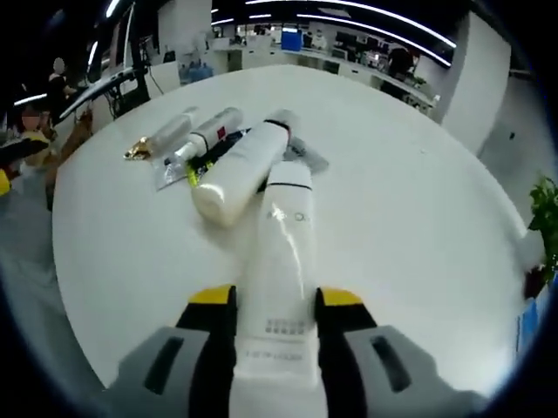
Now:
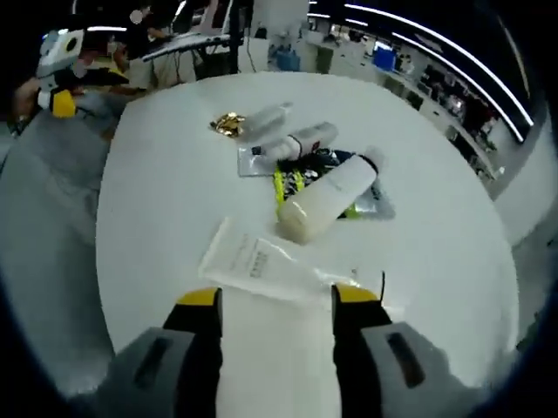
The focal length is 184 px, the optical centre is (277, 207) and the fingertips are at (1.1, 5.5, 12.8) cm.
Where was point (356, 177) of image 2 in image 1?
[263, 140]
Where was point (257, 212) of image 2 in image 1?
[181, 215]
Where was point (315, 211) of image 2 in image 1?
[225, 186]
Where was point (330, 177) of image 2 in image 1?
[233, 150]
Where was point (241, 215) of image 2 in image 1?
[167, 224]
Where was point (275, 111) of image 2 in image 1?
[179, 119]
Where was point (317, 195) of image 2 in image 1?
[223, 171]
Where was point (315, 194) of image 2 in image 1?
[220, 171]
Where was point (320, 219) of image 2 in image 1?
[234, 191]
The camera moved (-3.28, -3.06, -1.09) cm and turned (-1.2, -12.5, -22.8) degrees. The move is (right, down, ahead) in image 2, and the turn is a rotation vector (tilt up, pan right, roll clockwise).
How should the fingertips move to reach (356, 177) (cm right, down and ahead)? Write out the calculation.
In image 1: (263, 140)
Lens distortion: small
With the camera's turn undone = (263, 140) rotated by (1.2, 12.5, 22.8) degrees = (331, 142)
Shift in y = 142 - 177 = -35 px
Pixels from centre = 142 - 207 = -65 px
Depth = (focal length * move down - pixels from centre * move ahead) / shift = (184 * (-3.06) - (-65) * (-1.09)) / (-35) = (-563.04 - 70.85) / (-35) = -633.89 / (-35) = 18.1 cm
Right of the camera ≈ 8.4 cm
Down from the camera ≈ -3.3 cm
Offset = (right, down, depth) - fingertips = (8.4, -3.3, 18.1) - (1.1, 5.5, 12.8) = (7.3, -8.8, 5.3) cm
Between the fingers? no
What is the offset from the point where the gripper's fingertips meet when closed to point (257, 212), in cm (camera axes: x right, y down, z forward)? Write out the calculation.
In image 1: (181, 215)
Lens distortion: too large to triangulate
Depth ≈ 18.7 cm
Right of the camera = (x - centre x) * depth / focal length = (257 - 277) * 18.7 / 184 = -2.0 cm
Down from the camera = (y - centre y) * depth / focal length = (212 - 207) * 18.7 / 184 = 0.5 cm
Offset = (right, down, depth) - fingertips = (-2.0, 0.5, 18.7) - (1.1, 5.5, 12.8) = (-3.1, -5.0, 5.9) cm
Between the fingers? no
